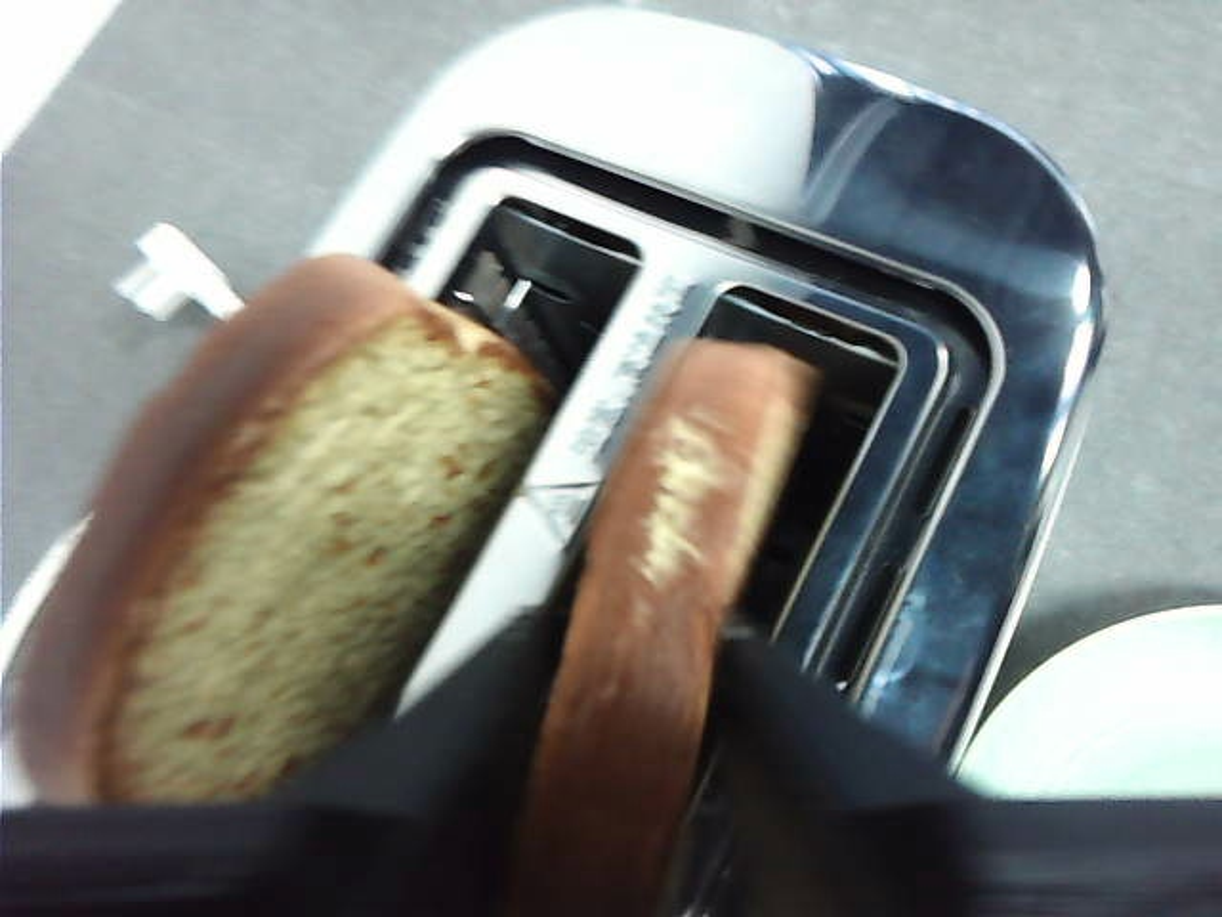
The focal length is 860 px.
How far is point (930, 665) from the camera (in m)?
0.140
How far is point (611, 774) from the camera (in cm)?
9.9
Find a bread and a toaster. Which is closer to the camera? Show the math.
Bread: at (694, 486), depth ~ 11.3 cm
Toaster: at (621, 182), depth ~ 18.8 cm
Comparison: 11.3 < 18.8
Closer to the camera: bread
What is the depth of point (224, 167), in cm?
44.7
